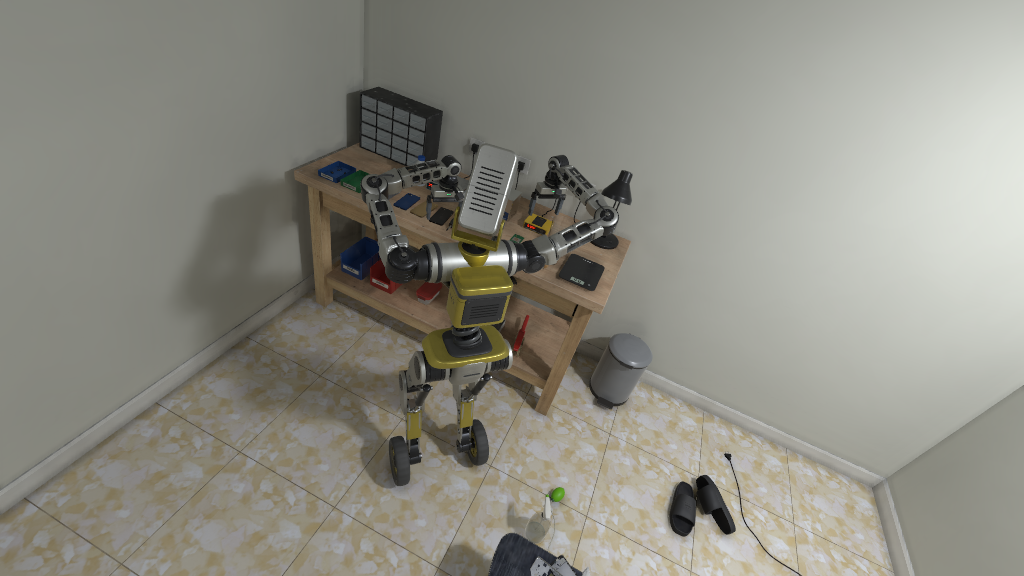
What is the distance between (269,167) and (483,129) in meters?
1.056

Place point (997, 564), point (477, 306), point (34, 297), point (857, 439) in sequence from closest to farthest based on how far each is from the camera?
point (477, 306)
point (34, 297)
point (997, 564)
point (857, 439)

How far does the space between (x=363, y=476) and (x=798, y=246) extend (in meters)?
2.230

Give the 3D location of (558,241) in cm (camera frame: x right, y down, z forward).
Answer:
(15.9, -15.9, 155.3)

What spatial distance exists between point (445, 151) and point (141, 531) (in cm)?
212.7

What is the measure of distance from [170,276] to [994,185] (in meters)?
3.258

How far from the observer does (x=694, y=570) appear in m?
2.026

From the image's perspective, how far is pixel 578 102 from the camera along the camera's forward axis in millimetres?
2123

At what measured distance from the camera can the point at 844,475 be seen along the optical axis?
2624 millimetres

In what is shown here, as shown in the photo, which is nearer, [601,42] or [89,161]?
[89,161]

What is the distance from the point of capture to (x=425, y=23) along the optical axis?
2.205 m

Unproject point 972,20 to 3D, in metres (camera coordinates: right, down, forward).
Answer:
(1.525, -0.886, 1.504)

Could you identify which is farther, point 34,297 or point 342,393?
point 342,393

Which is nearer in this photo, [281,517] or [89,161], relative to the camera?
[89,161]

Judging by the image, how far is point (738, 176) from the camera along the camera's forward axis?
2.026m

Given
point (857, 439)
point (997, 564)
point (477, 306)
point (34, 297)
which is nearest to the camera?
point (477, 306)

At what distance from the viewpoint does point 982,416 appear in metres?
2.148

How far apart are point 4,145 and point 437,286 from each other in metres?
1.733

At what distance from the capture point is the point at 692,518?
2143 mm

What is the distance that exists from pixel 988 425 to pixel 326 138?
3.513 meters

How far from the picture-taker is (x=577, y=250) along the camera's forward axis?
7.178 feet

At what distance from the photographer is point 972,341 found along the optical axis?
2.011 m

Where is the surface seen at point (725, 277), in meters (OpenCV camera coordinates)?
(1.078, -0.053, 2.294)
